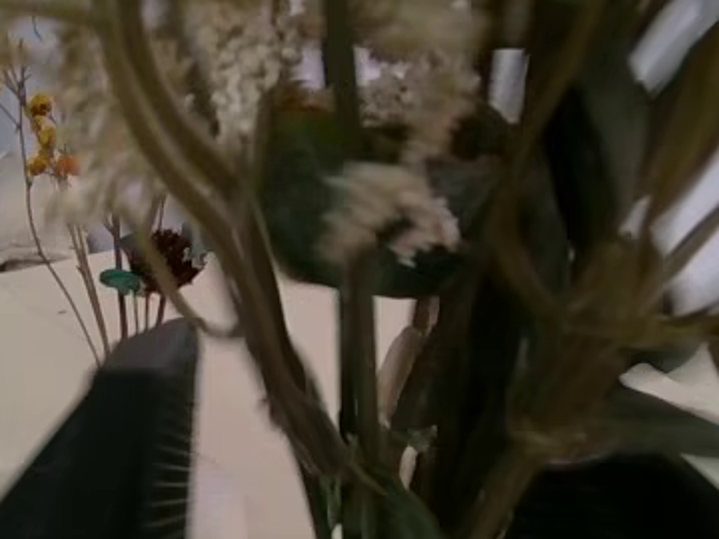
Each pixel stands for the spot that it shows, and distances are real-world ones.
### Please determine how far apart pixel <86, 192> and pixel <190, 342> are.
2.1 centimetres

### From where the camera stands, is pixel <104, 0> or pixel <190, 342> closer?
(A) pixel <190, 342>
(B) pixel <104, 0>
(B)

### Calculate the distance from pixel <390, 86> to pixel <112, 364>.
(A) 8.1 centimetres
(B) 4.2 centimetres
(B)

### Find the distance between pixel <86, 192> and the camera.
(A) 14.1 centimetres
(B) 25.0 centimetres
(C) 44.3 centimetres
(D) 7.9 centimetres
(D)

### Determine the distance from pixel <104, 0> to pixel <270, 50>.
1.4 centimetres

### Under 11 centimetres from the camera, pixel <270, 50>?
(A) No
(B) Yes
(B)

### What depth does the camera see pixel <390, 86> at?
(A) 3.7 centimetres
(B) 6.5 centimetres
(B)

